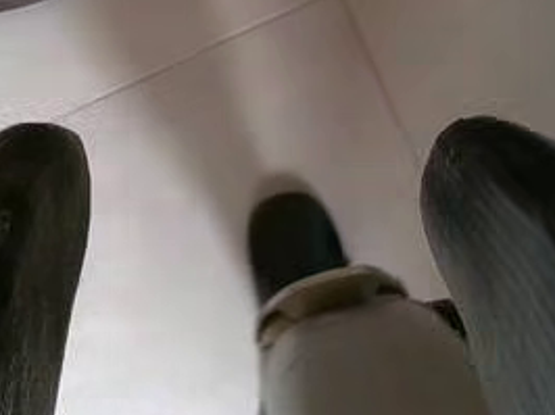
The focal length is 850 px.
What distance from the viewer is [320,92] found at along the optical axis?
24.86 inches

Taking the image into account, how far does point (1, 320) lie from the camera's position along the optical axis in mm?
64

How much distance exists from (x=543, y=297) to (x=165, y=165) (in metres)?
0.568

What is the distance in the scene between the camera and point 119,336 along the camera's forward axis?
0.646m

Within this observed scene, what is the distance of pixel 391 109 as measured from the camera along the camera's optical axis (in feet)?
2.088

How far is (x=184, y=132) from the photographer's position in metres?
0.630

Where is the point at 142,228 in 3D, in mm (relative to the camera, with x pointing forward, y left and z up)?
(639, 103, -16)

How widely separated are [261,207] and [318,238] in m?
0.049

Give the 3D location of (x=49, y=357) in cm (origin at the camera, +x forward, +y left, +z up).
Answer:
(8.6, 2.3, -1.5)

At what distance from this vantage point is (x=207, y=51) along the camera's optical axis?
62.1cm

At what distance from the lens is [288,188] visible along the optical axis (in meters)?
0.642

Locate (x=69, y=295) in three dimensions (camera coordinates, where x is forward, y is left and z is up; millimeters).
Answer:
(98, 24, -10)

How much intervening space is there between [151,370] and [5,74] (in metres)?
0.251

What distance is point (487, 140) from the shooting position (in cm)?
9.3

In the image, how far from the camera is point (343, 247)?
649 millimetres
